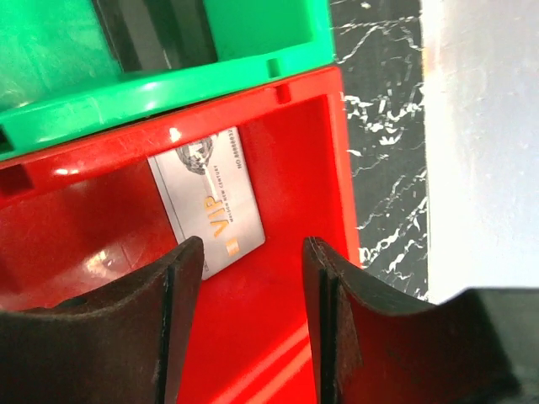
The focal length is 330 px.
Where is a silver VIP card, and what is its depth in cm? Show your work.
Position in the image: (210, 197)
Edges: (170, 221), (252, 191)
Span in the image = sqrt((252 - 170)^2 + (221 - 191)^2) = 87 px
Real span ≈ 5.6 cm
Distance from the camera = focal length * real span / span in the image = 330 * 5.6 / 87 = 21.2 cm
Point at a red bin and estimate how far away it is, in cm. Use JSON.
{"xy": [50, 210], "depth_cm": 15.1}
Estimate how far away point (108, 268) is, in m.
0.172
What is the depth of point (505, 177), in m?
0.346
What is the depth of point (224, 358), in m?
0.165
